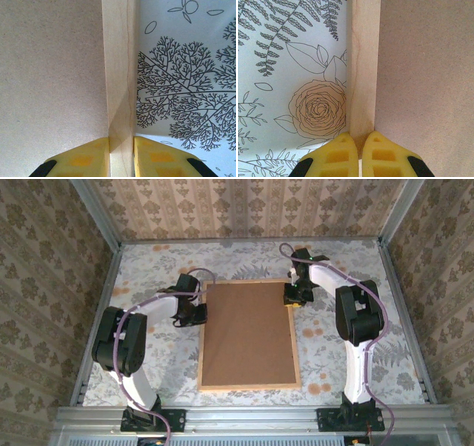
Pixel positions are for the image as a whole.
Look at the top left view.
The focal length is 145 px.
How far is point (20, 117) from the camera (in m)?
0.118
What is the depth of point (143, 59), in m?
0.082
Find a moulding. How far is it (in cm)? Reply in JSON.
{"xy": [118, 66], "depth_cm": 8.1}
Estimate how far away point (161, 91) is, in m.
0.086
